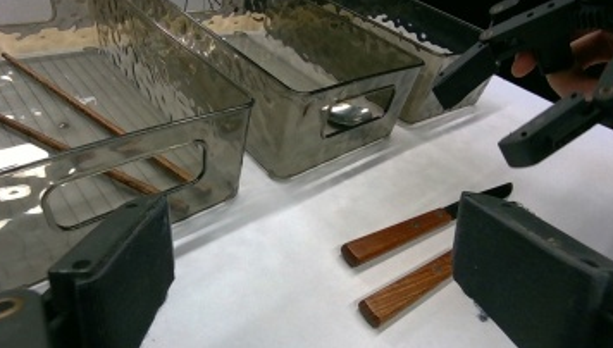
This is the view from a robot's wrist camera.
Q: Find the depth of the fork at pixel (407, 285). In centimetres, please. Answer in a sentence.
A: The camera sees the fork at pixel (407, 285) at a depth of 22.4 cm.
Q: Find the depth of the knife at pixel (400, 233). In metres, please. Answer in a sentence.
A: The camera is separated from the knife at pixel (400, 233) by 0.257 m.
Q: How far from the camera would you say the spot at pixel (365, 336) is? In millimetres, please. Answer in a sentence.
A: The camera sees the spot at pixel (365, 336) at a depth of 202 mm.
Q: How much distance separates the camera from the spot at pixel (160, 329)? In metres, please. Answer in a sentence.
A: Measured from the camera, the spot at pixel (160, 329) is 0.177 m away.
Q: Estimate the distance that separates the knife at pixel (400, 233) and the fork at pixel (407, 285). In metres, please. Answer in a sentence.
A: The distance separating the knife at pixel (400, 233) and the fork at pixel (407, 285) is roughly 0.042 m.
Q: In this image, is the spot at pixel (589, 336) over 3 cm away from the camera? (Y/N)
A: Y.
